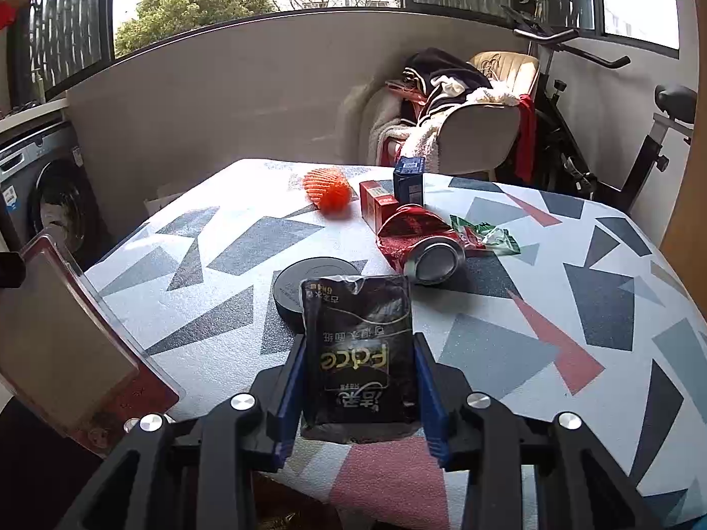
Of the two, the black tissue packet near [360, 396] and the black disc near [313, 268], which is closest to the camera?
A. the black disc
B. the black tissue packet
B.
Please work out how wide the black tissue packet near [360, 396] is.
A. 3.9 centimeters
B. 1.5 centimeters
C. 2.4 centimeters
A.
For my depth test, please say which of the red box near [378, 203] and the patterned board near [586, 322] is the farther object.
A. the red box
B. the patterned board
A.
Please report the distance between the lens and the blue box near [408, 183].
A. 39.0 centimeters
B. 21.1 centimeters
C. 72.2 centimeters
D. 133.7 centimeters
A.
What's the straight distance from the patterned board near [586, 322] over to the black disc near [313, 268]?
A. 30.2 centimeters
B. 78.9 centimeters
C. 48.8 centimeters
A.
